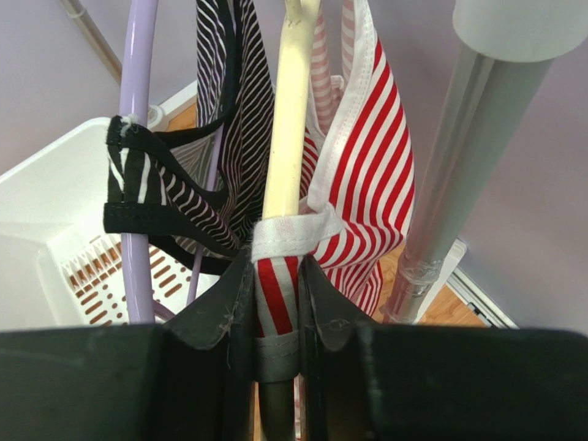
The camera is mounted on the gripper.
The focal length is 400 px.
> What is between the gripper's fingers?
The gripper is at a red and white striped cloth hanging over a pale yellow rod.
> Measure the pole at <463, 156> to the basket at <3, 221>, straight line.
distance from the pole at <463, 156> to the basket at <3, 221> is roughly 0.663 metres
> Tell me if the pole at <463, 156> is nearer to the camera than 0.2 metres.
Yes
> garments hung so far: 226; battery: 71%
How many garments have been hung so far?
226 garments
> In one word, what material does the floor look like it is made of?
Wood
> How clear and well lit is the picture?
The picture is fairly clear and evenly lit, though the gripper itself looks dark.
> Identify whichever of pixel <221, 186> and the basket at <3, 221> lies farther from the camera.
Checking pixel <221, 186> against the basket at <3, 221>, the farther from the camera turns out to be the basket at <3, 221>.
